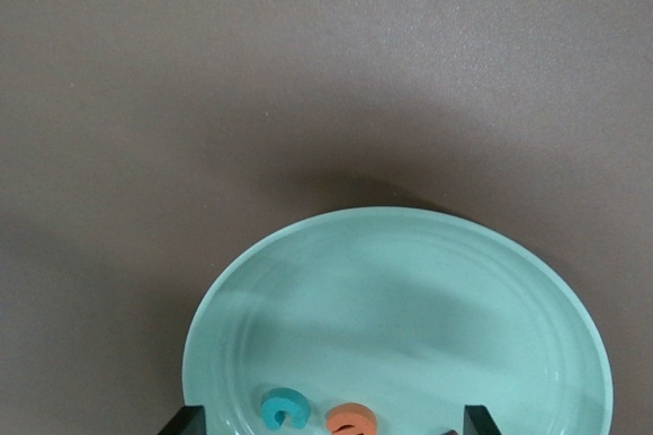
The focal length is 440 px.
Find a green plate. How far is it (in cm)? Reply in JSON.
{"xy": [413, 314], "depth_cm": 21.0}
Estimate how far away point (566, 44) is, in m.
0.169
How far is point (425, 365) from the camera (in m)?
0.219
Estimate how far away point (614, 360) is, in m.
0.211
